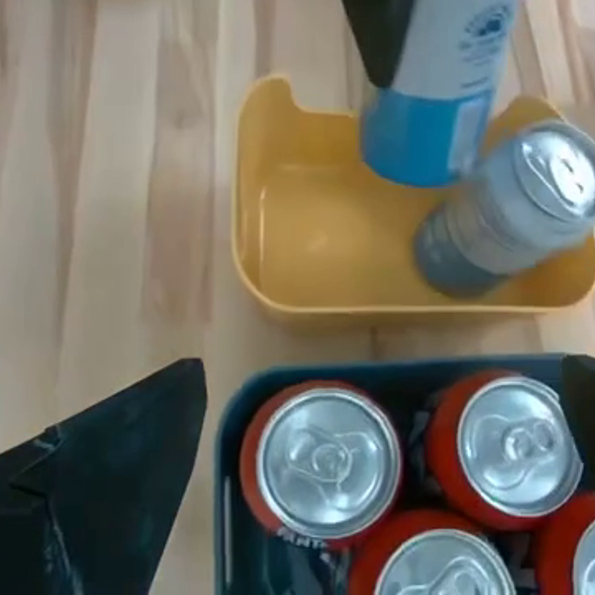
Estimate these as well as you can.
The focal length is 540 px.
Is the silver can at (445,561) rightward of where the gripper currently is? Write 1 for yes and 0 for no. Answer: 1
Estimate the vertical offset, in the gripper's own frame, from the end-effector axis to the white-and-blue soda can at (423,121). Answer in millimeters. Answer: 44 millimeters up
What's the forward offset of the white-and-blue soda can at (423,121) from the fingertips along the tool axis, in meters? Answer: approximately 0.155 meters
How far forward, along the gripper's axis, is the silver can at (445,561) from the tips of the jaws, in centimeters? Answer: approximately 5.3 centimeters
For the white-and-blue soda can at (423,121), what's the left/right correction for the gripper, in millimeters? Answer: 23 millimeters to the right
